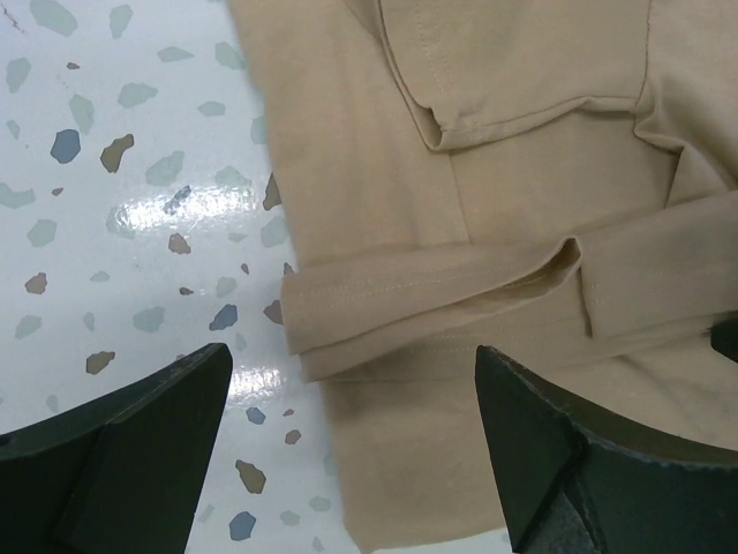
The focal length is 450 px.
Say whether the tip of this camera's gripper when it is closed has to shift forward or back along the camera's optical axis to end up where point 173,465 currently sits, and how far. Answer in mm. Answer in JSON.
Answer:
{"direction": "back", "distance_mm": 43}

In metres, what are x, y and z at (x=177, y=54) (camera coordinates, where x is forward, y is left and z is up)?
(0.199, 0.089, 0.101)

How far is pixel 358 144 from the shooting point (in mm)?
206

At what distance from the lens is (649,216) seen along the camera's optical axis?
21.0 cm

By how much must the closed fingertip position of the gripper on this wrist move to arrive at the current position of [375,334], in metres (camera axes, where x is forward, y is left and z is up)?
(0.037, -0.008, 0.002)

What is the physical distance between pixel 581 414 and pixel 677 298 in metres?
0.155

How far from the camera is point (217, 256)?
0.208 metres

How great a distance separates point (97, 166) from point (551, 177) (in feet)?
0.684

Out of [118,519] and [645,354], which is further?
[645,354]

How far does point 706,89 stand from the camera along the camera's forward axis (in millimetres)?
203

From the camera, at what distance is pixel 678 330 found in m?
0.215

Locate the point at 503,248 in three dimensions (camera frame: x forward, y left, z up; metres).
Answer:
(0.200, -0.056, 0.014)

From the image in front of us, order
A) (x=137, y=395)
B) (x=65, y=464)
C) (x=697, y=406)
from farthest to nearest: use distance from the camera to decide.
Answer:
(x=697, y=406) > (x=137, y=395) > (x=65, y=464)

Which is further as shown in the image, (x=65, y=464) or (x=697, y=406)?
(x=697, y=406)

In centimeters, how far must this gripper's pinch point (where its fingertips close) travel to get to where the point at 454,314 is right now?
5.7

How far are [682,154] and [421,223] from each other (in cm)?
12.4

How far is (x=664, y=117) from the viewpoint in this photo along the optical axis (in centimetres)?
20.3

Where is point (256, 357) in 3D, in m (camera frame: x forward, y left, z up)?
(0.213, 0.057, -0.036)

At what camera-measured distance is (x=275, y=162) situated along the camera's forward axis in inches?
7.95

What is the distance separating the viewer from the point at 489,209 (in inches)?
8.31

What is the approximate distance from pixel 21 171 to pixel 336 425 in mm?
182

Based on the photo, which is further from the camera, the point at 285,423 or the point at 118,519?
the point at 285,423

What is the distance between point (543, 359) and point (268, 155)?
0.525 ft

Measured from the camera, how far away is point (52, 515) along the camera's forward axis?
0.214ft

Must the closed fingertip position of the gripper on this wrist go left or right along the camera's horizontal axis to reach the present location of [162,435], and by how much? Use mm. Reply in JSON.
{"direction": "left", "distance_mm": 39}

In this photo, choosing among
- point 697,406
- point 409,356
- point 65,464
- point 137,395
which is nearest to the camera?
point 65,464

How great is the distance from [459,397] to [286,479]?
9.3 cm
